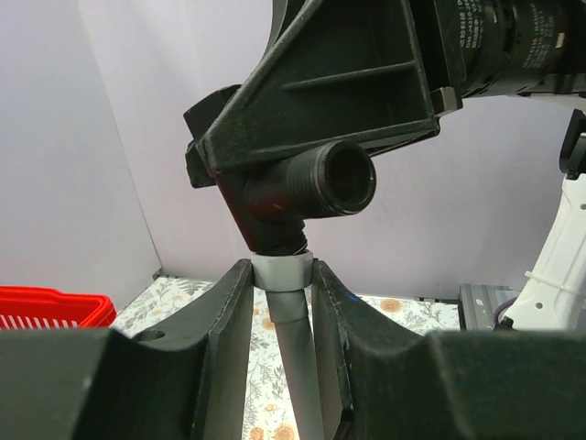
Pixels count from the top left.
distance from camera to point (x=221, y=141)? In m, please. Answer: It's about 0.111 meters away.
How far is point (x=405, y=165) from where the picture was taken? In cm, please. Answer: Somewhere near 65.7 centimeters.
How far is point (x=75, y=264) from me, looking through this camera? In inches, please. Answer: That's 29.0 inches.
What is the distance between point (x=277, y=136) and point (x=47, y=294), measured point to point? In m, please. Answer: About 0.468 meters, straight-line.
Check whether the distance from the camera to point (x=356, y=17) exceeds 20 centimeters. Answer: No.
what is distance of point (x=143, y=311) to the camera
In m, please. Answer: Point (x=143, y=311) sits about 0.806 meters away.
